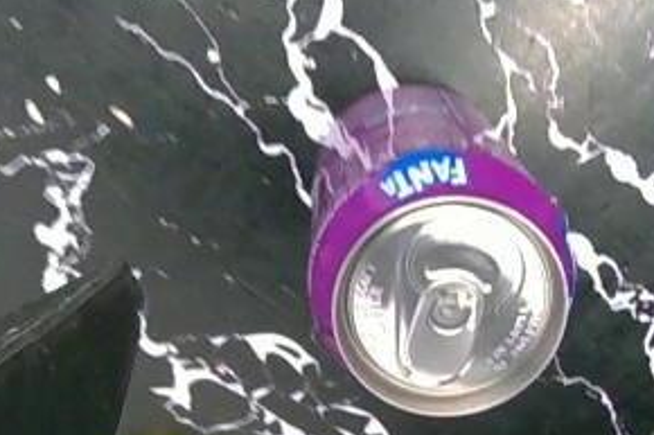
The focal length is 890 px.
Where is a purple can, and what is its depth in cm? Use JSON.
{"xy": [443, 267], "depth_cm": 19.8}
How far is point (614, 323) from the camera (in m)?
0.332
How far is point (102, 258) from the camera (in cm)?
30.9
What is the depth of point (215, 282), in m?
0.315
